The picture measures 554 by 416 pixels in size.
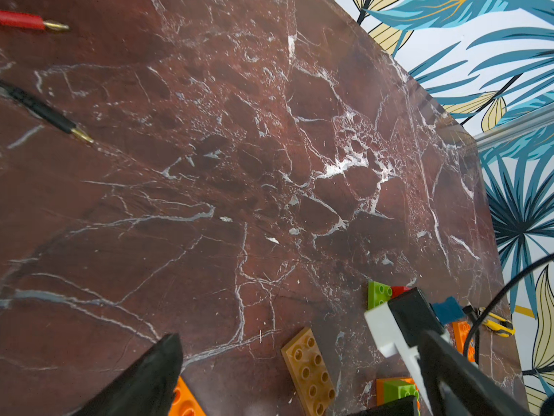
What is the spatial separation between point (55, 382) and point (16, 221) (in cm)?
8.9

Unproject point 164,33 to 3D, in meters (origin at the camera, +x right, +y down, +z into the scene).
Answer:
(-0.102, -0.149, 0.232)

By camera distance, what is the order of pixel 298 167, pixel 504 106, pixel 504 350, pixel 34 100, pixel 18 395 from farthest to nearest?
pixel 504 106, pixel 504 350, pixel 298 167, pixel 34 100, pixel 18 395

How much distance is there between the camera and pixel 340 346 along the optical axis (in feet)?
0.840

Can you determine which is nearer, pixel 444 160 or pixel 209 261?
pixel 209 261

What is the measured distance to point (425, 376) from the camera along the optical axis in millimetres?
86

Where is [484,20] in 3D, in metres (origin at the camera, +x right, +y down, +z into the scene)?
(0.395, -0.333, 0.426)

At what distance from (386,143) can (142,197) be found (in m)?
0.364

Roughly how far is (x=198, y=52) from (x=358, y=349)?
33.6 cm

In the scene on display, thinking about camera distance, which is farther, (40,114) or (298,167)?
(298,167)

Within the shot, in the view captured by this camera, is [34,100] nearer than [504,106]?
Yes

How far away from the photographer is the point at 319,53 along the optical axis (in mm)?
352

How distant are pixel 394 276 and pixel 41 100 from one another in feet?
1.269

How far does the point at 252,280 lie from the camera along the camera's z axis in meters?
0.222

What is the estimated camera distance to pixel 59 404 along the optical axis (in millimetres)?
149

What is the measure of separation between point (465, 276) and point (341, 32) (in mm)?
477

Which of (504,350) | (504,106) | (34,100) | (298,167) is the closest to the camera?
(34,100)

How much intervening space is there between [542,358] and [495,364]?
20.5 centimetres

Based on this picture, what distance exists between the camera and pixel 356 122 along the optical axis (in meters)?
0.363

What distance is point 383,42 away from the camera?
0.483 m

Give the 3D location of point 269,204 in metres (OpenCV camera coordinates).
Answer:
(-0.006, -0.003, 0.250)

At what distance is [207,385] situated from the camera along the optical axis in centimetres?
18.7

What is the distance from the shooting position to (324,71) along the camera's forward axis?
349mm
